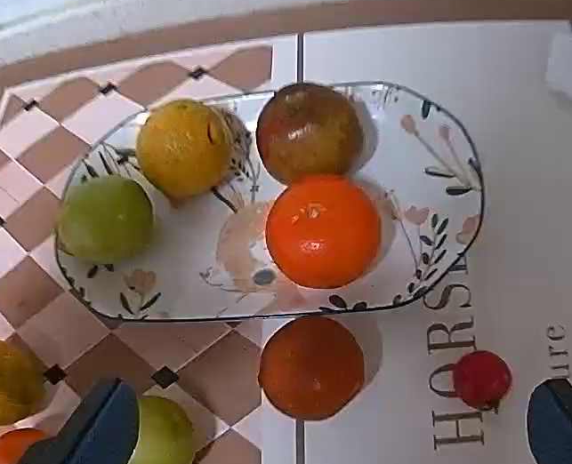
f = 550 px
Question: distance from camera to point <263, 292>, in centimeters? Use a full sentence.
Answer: Point <263, 292> sits 32.6 cm from the camera.

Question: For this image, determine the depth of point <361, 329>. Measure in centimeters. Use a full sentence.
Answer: In this image, the depth of point <361, 329> is roughly 31.8 cm.

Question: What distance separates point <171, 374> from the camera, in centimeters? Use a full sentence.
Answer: From the lens, point <171, 374> is about 32.8 cm away.

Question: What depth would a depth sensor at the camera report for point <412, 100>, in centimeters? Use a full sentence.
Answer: Along the camera's viewing axis, point <412, 100> is 34.9 cm out.

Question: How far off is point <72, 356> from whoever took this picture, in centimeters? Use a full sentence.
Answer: Measured from the camera, point <72, 356> is 34.6 cm away.

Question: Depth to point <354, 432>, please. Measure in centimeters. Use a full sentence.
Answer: Along the camera's viewing axis, point <354, 432> is 29.3 cm out.

